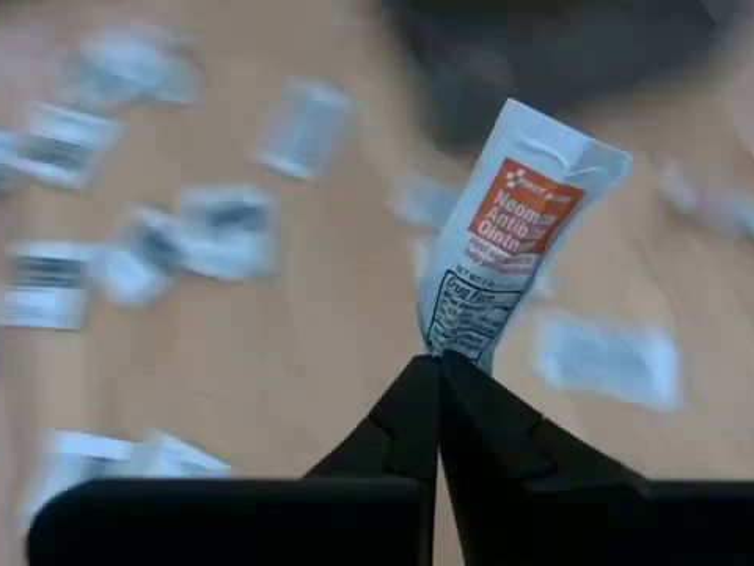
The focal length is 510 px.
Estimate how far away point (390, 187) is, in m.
0.295
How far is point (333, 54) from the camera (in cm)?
33.3
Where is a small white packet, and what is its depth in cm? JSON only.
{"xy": [303, 135], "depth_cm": 31.7}
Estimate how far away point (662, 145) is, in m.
0.275
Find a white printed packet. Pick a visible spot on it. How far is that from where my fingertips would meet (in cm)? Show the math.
Where the fingertips would meet: pixel (431, 374), depth ≈ 10.9 cm
White printed packet: pixel (47, 288), depth ≈ 31.2 cm
Ahead = object depth - fingertip depth = 31.2 - 10.9 = 20.3 cm
Right of the fingertips ≈ -21.6 cm
Down from the fingertips ≈ -1.8 cm
Distance = √(ahead² + right² + down²) = √(20.3² + (-21.6)² + (-1.8)²) = 29.7 cm
